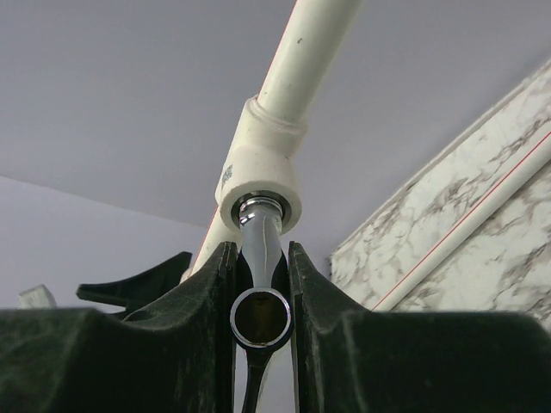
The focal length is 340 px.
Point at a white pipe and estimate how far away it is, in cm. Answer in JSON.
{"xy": [318, 25], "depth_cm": 13.3}
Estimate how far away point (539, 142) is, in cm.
43.8
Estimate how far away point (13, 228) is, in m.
0.693
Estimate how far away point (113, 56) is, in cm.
49.4
